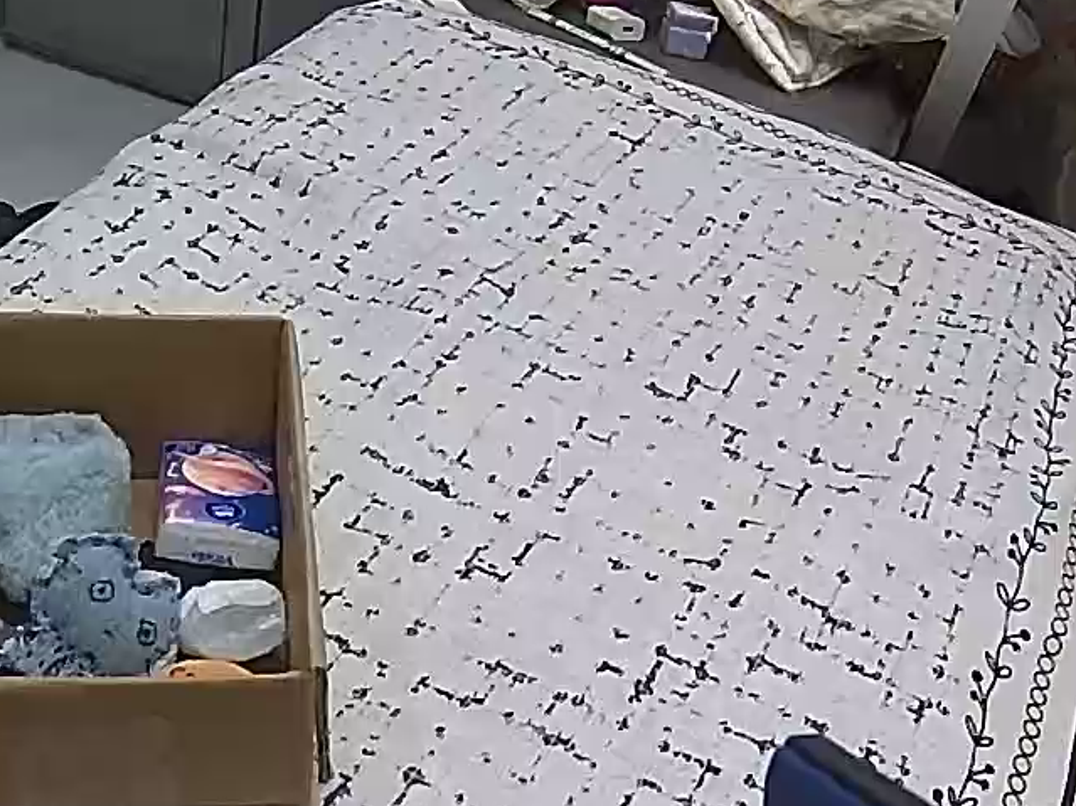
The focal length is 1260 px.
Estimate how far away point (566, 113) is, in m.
0.909
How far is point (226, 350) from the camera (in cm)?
54.9
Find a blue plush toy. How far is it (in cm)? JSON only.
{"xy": [106, 606], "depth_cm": 46.2}
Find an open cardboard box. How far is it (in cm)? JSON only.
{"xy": [95, 751], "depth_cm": 41.4}
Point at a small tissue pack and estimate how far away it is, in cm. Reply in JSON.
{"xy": [219, 505], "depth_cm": 53.1}
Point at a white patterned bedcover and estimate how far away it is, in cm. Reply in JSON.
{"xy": [713, 371], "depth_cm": 68.6}
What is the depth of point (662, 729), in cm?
49.9
